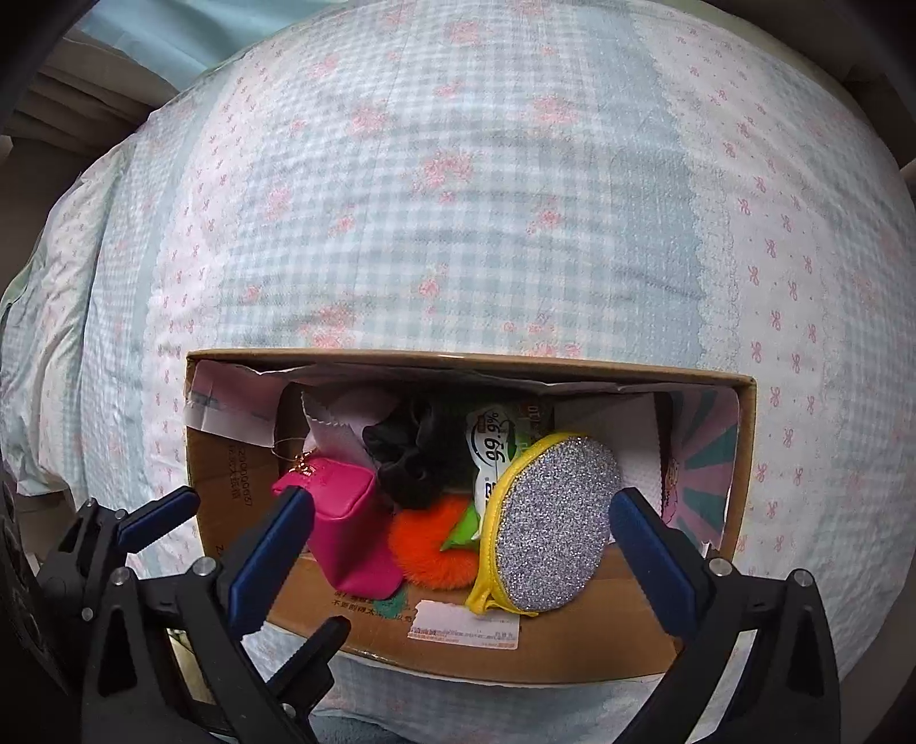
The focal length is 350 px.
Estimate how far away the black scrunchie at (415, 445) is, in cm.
19.5
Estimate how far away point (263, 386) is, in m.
0.235
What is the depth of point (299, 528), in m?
0.098
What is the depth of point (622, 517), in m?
0.101
